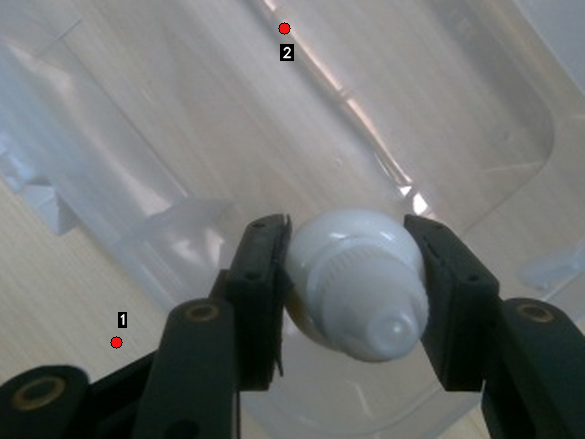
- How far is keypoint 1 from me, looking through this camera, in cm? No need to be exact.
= 22
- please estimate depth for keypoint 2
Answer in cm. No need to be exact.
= 20
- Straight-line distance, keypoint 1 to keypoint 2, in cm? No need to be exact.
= 19
